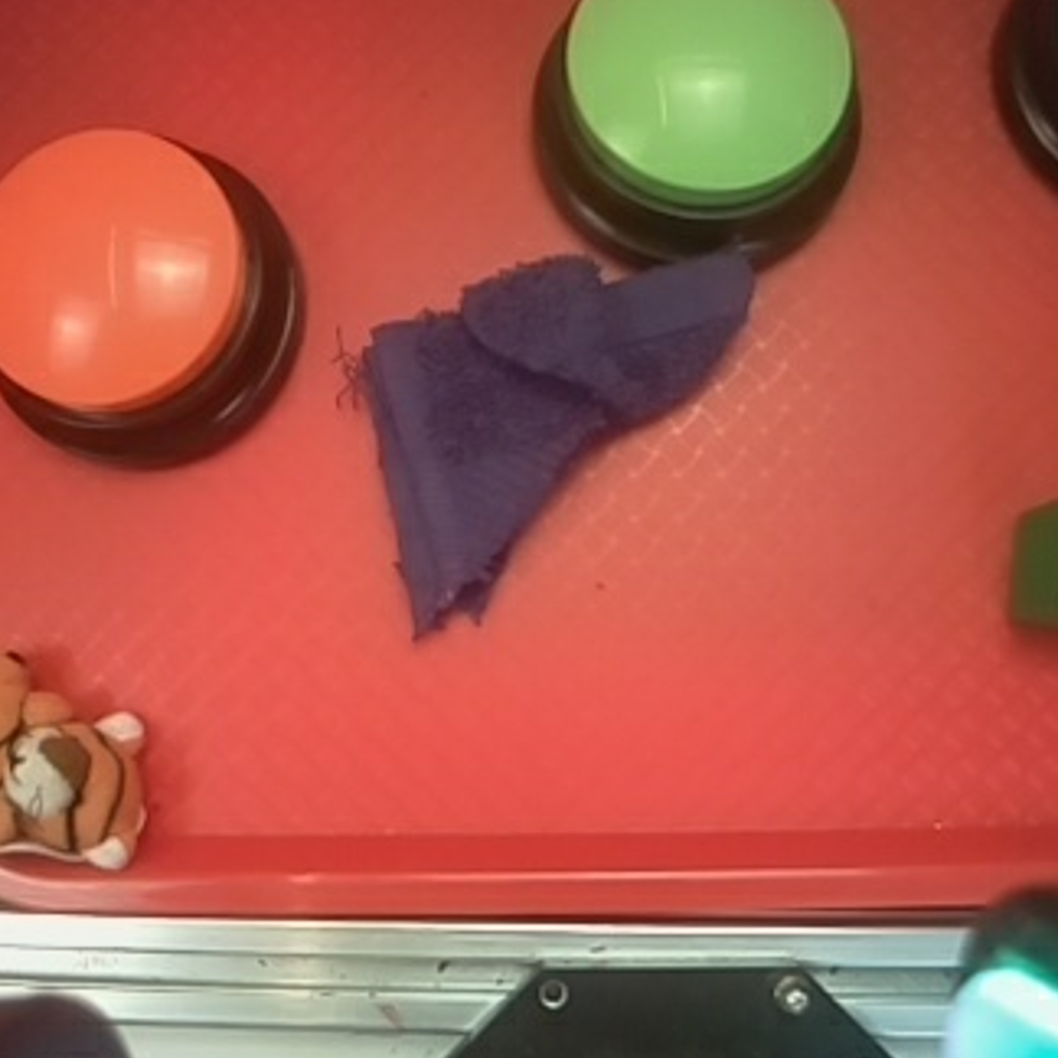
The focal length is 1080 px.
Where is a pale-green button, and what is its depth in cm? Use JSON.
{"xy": [710, 47], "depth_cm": 26.4}
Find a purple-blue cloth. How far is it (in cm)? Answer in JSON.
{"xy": [550, 364], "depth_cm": 27.1}
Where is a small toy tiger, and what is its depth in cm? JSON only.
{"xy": [14, 775], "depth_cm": 26.2}
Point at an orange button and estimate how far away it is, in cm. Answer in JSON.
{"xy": [102, 285], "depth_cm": 26.1}
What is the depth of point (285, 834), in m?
0.29
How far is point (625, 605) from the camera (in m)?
0.29
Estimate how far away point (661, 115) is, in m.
0.26
